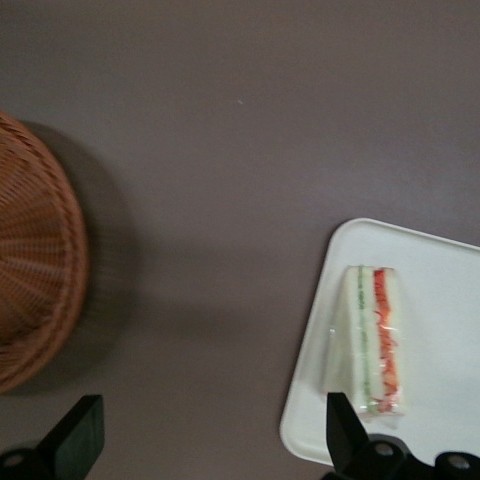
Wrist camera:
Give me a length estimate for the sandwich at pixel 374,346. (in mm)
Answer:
148 millimeters
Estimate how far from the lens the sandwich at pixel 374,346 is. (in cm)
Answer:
35.5 centimeters
